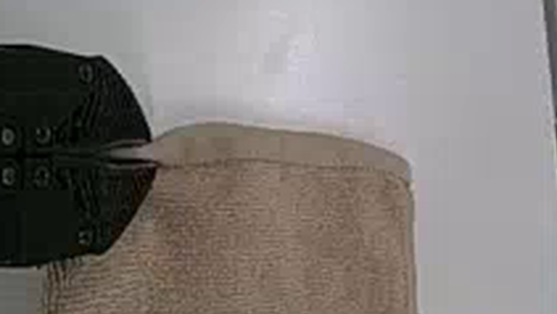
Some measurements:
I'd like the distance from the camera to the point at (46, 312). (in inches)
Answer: Roughly 6.8 in from the viewpoint.
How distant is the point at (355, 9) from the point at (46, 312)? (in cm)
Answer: Looks like 18.2 cm.
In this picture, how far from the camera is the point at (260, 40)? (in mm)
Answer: Roughly 235 mm from the viewpoint.
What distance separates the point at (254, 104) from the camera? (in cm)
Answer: I'd say 22.9 cm.
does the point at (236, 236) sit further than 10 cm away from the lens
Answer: Yes.
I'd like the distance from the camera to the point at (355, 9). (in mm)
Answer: The camera is 268 mm from the point at (355, 9).
